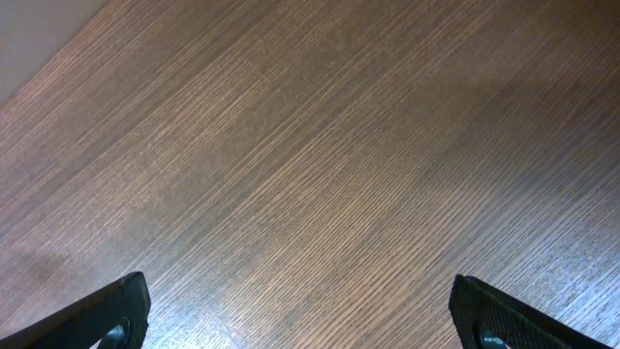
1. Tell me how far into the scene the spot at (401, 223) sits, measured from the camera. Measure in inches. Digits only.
9.7
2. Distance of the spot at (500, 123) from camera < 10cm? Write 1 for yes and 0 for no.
0
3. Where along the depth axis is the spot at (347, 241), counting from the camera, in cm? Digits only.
24.8
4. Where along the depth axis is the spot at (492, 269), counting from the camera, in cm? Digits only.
23.3
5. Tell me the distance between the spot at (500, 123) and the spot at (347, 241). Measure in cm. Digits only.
15.4
